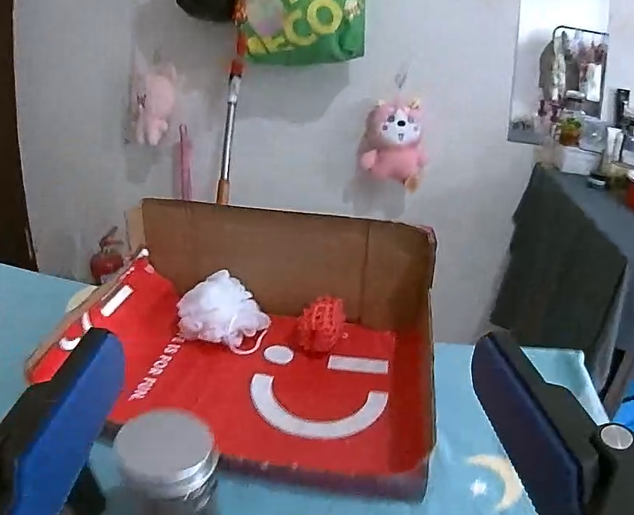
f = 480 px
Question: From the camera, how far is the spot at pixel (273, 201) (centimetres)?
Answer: 150.2 centimetres.

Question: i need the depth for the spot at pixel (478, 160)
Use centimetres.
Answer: 133.6 centimetres.

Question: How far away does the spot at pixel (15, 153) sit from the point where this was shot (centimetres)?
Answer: 157.4 centimetres.

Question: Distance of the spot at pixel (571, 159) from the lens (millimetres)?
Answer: 1187 millimetres.

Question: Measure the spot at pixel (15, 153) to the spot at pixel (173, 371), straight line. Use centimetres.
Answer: 158.5 centimetres.

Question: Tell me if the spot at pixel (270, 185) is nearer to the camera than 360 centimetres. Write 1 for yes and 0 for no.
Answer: 1

